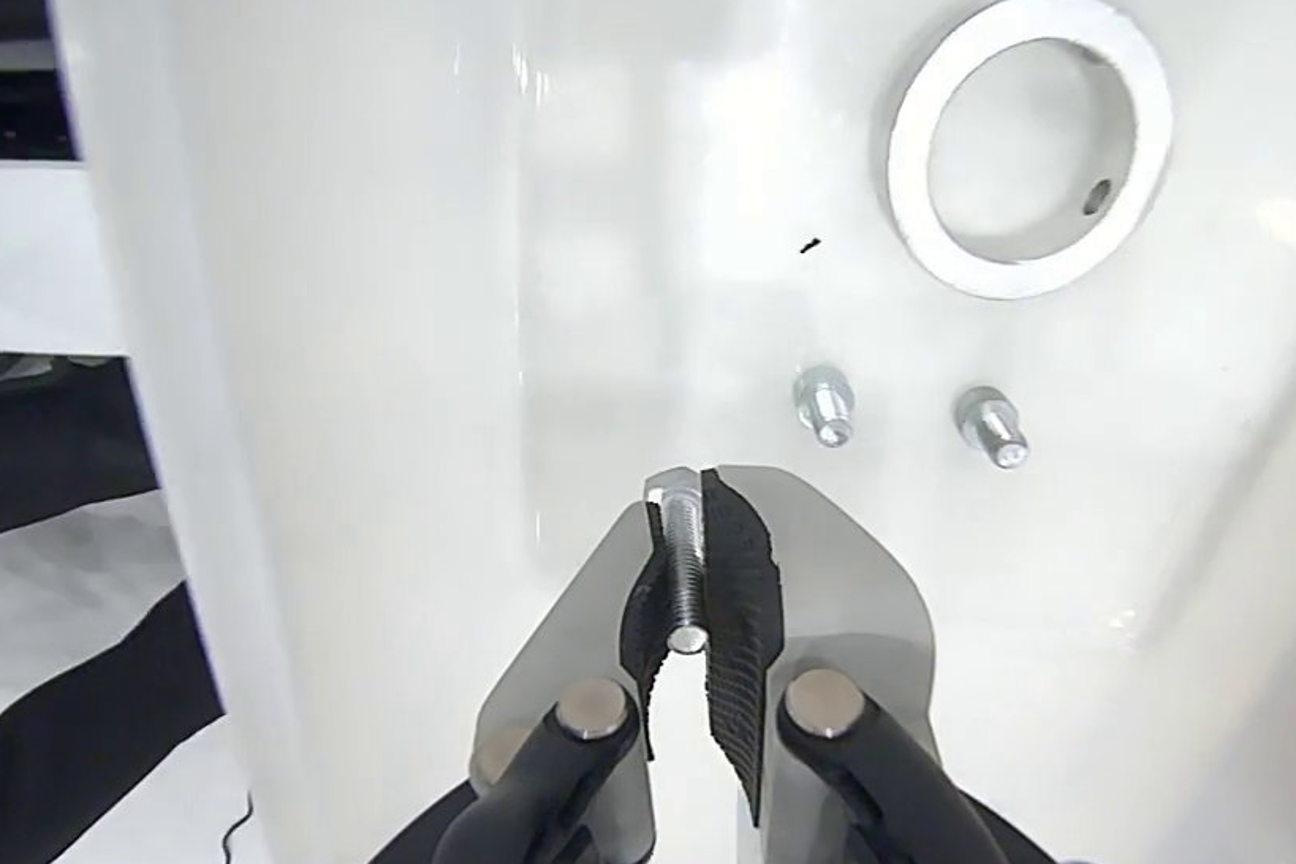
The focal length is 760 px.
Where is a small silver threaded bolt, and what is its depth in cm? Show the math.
Location: (679, 494)
Edges: (671, 470), (687, 653)
Apparent size = sqrt((687 - 671)^2 + (653 - 470)^2) = 184 px
True size ≈ 2.9 cm
Depth = focal length * true size / apparent size = 760 * 2.9 / 184 = 12.0 cm
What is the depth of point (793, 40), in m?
0.13
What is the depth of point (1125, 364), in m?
0.17
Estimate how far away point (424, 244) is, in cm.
14.8
